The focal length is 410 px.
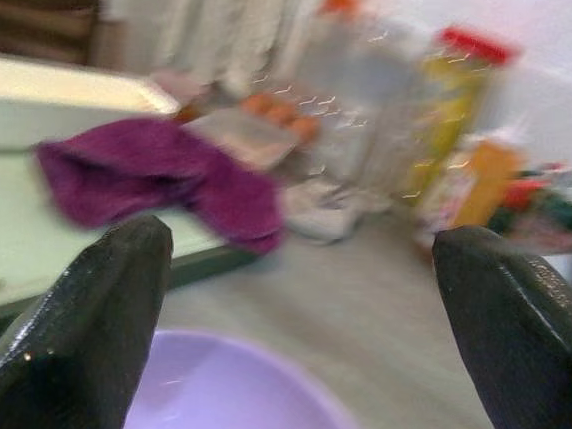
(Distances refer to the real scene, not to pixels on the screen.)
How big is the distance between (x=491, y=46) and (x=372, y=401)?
48.9cm

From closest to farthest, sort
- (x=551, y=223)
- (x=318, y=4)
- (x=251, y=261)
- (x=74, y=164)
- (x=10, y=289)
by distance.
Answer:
1. (x=10, y=289)
2. (x=74, y=164)
3. (x=251, y=261)
4. (x=551, y=223)
5. (x=318, y=4)

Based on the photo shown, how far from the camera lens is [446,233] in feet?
0.311

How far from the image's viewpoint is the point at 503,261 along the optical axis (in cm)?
7.5

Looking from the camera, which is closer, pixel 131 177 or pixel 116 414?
pixel 116 414

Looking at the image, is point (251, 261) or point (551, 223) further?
point (551, 223)

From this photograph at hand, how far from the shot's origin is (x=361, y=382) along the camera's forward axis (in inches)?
11.42

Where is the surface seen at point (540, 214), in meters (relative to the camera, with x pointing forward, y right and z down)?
(0.454, 0.282, 0.000)

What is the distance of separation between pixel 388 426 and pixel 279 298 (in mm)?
125

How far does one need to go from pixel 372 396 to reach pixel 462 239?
230 millimetres

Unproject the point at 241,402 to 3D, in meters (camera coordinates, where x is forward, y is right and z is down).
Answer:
(0.202, -0.022, 0.094)

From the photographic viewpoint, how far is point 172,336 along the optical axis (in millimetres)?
190

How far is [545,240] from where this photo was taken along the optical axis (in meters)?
0.455

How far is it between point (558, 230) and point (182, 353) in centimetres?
43.0

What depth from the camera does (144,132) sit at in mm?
346

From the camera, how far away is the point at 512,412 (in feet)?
0.230

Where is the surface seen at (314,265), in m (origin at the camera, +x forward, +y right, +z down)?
(0.401, 0.028, 0.050)

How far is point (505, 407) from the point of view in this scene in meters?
0.072

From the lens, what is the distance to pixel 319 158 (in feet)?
2.101

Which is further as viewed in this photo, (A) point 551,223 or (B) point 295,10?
(B) point 295,10

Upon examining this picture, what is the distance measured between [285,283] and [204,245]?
0.081 metres

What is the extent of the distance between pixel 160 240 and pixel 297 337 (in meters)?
0.240

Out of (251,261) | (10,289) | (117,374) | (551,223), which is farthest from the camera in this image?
(551,223)
